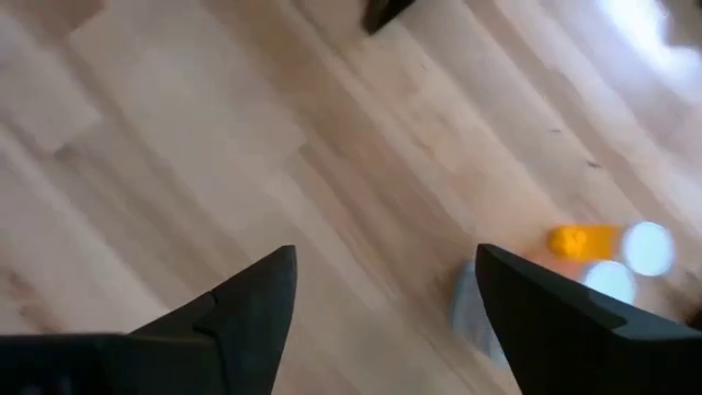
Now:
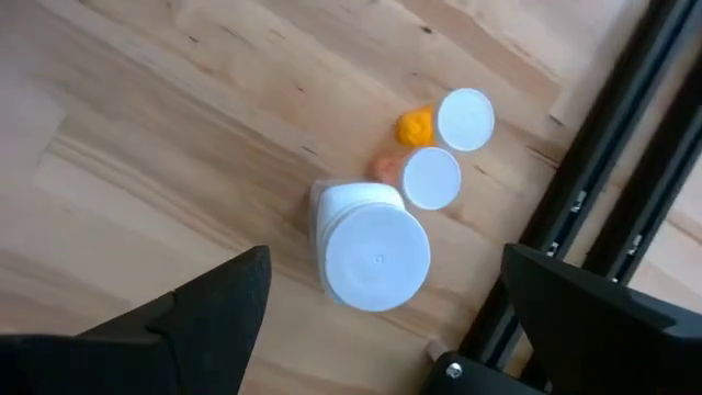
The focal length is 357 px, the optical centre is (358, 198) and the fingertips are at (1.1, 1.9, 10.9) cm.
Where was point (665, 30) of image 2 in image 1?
out of view
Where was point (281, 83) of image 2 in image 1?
[469, 169]
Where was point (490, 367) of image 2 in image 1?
out of view
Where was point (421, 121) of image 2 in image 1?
[576, 237]
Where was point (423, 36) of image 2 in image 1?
[588, 169]
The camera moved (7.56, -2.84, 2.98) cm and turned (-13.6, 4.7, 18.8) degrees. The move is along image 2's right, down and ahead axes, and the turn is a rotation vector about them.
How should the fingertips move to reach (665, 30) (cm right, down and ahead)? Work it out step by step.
Match in image 1: out of view, so can't triangulate
Depth ≈ 21.8 cm
Right of the camera ≈ 18.9 cm
Down from the camera ≈ -10.4 cm
From the fingertips = (right, down, depth) - fingertips = (18.9, -10.4, 21.8) - (1.1, 1.9, 10.9) = (17.8, -12.3, 10.9) cm
Between the fingers? no
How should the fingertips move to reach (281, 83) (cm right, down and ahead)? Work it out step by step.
Match in image 1: (469, 169)
Lens distortion: small
Corrected for the turn = (469, 169) rotated by (13.6, -4.7, -18.8) degrees = (414, 52)
Parallax in x = 414 - 281 = 133 px
Pixels from centre = 414 - 358 = 56 px
Depth = (focal length * move right - pixels from centre * move ahead) / parallax = (357 * 7.56 - 56 * 2.98) / 133 = (2698.92 - 166.88) / 133 = 2532.04 / 133 = 19.0 cm
Right of the camera = (x - centre x) * depth / focal length = (281 - 358) * 19.0 / 357 = -4.1 cm
Down from the camera = (y - centre y) * depth / focal length = (83 - 198) * 19.0 / 357 = -6.1 cm
From the fingertips = (right, down, depth) - fingertips = (-4.1, -6.1, 19.0) - (1.1, 1.9, 10.9) = (-5.2, -8.0, 8.1) cm
Between the fingers? no
